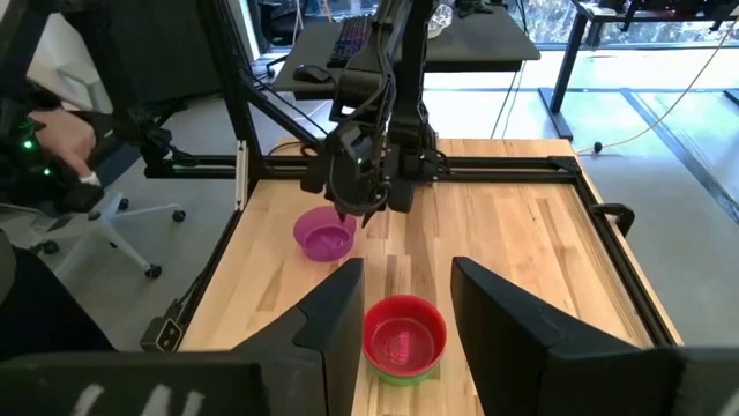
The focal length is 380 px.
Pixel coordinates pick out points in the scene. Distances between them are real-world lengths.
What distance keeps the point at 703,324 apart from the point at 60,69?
2.92 m

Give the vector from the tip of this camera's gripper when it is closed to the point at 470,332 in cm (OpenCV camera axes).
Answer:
(1.2, 1.1, -2.0)

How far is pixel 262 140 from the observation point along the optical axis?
0.97 m

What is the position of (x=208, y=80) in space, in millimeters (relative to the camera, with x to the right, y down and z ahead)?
(-1387, -1052, 3057)

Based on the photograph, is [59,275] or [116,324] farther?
[59,275]

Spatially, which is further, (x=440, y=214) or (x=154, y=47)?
(x=154, y=47)

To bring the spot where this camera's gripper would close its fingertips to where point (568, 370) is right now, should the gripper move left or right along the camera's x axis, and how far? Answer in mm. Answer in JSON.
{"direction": "right", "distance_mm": 16}

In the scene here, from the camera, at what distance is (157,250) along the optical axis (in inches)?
72.84

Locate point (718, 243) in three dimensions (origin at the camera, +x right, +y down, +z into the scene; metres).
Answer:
(1.706, 0.175, 1.846)

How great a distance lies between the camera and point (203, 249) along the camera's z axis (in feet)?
6.04

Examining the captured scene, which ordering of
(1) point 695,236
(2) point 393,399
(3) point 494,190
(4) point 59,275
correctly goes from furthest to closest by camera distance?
1. (1) point 695,236
2. (4) point 59,275
3. (3) point 494,190
4. (2) point 393,399

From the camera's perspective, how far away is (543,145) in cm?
95.0

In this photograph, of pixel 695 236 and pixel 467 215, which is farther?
pixel 695 236

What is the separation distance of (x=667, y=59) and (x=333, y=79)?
397.0cm

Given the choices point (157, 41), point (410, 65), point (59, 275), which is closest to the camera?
point (410, 65)

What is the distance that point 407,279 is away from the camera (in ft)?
2.18

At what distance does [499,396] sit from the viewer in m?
0.07

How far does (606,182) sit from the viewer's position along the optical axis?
2.23 m

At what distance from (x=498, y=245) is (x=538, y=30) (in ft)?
11.00

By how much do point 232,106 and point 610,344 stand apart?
32.02 inches

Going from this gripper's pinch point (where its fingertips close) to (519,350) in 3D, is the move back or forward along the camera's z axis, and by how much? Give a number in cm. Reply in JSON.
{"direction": "back", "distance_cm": 4.3}

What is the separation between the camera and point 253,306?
2.071 feet

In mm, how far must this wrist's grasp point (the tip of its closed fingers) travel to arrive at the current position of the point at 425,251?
611

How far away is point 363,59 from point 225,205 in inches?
69.62

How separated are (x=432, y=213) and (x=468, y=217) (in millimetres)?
74

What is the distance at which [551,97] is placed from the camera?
3026 millimetres

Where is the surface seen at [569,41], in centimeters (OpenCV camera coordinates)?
(133.3, -115.4, 256.0)
